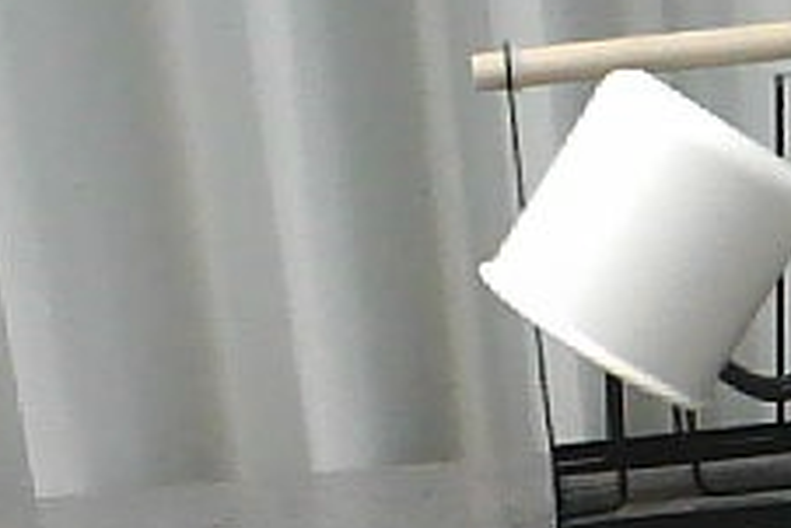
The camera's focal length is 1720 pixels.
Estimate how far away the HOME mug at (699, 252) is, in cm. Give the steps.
Actual span ≈ 8.7 cm
Edges: (620, 377), (766, 150)
Apparent span = √((766 - 620)² + (377 - 150)²) = 270 px
Distance from the camera = focal length · actual span / apparent span = 1720 · 8.7 / 270 = 55.4 cm
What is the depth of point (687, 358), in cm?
57.5
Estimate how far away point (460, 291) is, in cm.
79.1
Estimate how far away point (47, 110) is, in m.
0.751
